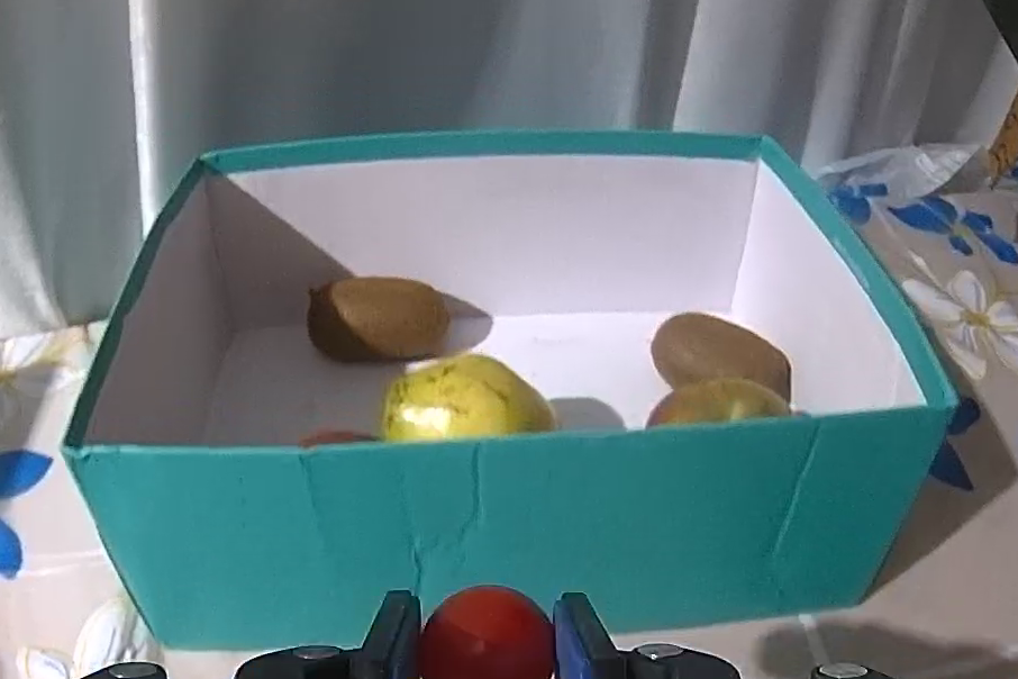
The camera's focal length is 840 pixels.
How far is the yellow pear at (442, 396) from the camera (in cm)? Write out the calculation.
Physical size: about 6.1 cm
Opposite edges: (383, 400), (538, 391)
Size in the image = sqrt((538 - 383)^2 + (400 - 391)^2) = 155 px
Depth = focal length * physical size / size in the image = 840 * 6.1 / 155 = 33.1 cm
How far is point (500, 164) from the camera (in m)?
0.396
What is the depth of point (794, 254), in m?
0.375
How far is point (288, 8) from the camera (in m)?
0.390
